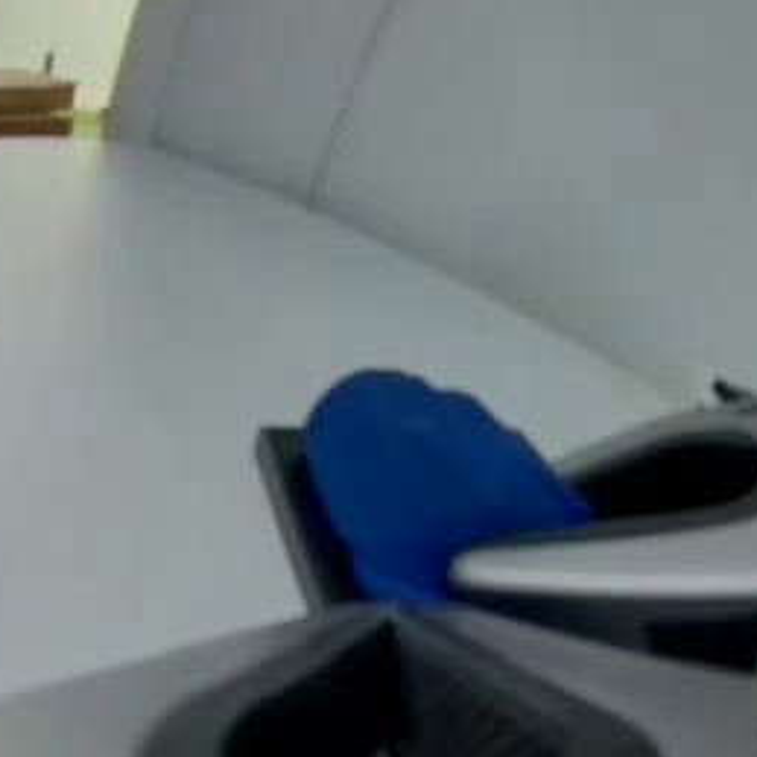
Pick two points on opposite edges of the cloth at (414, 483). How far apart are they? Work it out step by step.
Real size ≈ 5.8 cm
Edge pixels: (333, 535), (506, 425)
Apparent size = sqrt((506 - 333)^2 + (535 - 425)^2) = 205 px
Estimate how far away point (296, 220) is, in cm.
52.4
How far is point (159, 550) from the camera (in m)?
0.117
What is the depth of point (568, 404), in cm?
36.4
